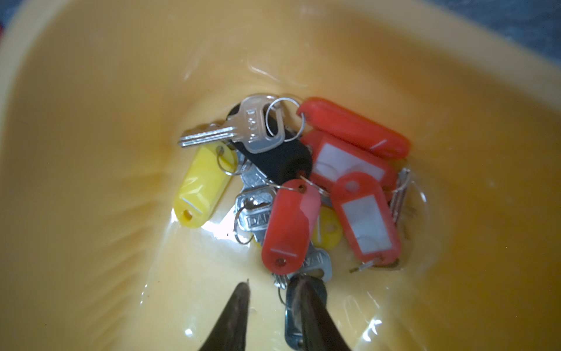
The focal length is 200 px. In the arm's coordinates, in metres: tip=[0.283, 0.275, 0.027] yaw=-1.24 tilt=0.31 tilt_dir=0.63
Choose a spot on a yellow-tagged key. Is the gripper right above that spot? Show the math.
Yellow-tagged key: pixel (205, 180)
Going straight down, the gripper lands at: (277, 272)
Gap right in the image ≈ -0.037 m
Gap up in the image ≈ 0.046 m
Image right, in the arm's axes = (cos(yaw), sin(yaw)) = (cos(-1.24), sin(-1.24)) = (0.325, -0.946)
Image up, in the arm's axes = (-sin(yaw), cos(yaw)) = (0.946, 0.325)
Move = gap right × image right + gap up × image up = -0.037 × (0.325, -0.946) + 0.046 × (0.946, 0.325) = (0.031, 0.050) m
Target = tip + move = (0.283, 0.275) + (0.031, 0.050) = (0.314, 0.325) m
Distance to move = √(0.031² + 0.050²) = 0.059 m
Lined up (within 0.02 m)? 0.059 ≥ 0.02, so no
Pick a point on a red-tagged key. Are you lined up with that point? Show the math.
Red-tagged key: pixel (328, 117)
Going straight down, the gripper lands at: (277, 272)
Gap right in the image ≈ 0.022 m
Gap up in the image ≈ 0.075 m
Image right, in the arm's axes = (cos(yaw), sin(yaw)) = (cos(-1.24), sin(-1.24)) = (0.325, -0.946)
Image up, in the arm's axes = (-sin(yaw), cos(yaw)) = (0.946, 0.325)
Move = gap right × image right + gap up × image up = 0.022 × (0.325, -0.946) + 0.075 × (0.946, 0.325) = (0.078, 0.004) m
Target = tip + move = (0.283, 0.275) + (0.078, 0.004) = (0.361, 0.279) m
Distance to move = √(0.078² + 0.004²) = 0.078 m
Lined up (within 0.02 m)? 0.078 ≥ 0.02, so no
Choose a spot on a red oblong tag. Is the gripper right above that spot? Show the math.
Red oblong tag: pixel (359, 202)
Going straight down, the gripper lands at: (277, 272)
Gap right in the image ≈ 0.038 m
Gap up in the image ≈ 0.039 m
Image right, in the arm's axes = (cos(yaw), sin(yaw)) = (cos(-1.24), sin(-1.24)) = (0.325, -0.946)
Image up, in the arm's axes = (-sin(yaw), cos(yaw)) = (0.946, 0.325)
Move = gap right × image right + gap up × image up = 0.038 × (0.325, -0.946) + 0.039 × (0.946, 0.325) = (0.049, -0.023) m
Target = tip + move = (0.283, 0.275) + (0.049, -0.023) = (0.332, 0.252) m
Distance to move = √(0.049² + (-0.023)²) = 0.054 m
Lined up (within 0.02 m)? 0.054 ≥ 0.02, so no
